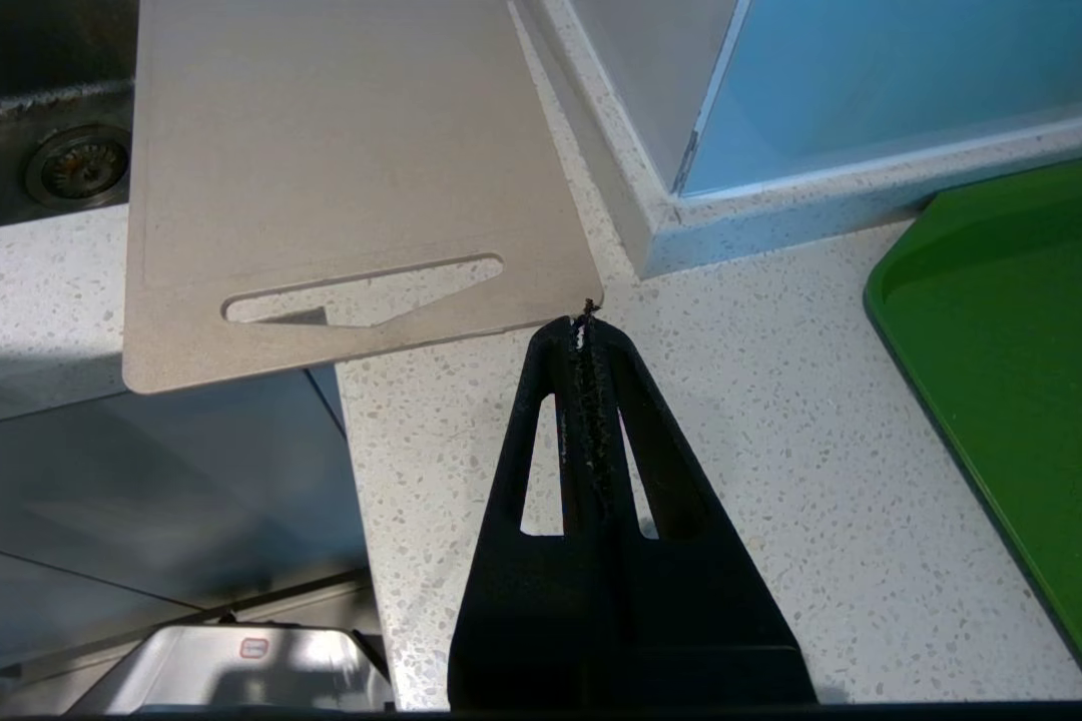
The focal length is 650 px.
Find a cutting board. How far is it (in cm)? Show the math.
Pixel: (348, 161)
Endpoints: (131, 196), (570, 196)
Size in the image = 570 - 131 = 439 px
True size ~ 25.7 cm
Distance from the camera = focal length * true size / size in the image = 650 * 25.7 / 439 = 38.1 cm
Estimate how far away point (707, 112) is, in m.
0.278
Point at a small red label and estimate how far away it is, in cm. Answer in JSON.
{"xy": [254, 647], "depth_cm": 84.3}
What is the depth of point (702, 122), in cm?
28.3
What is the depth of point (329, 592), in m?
1.138
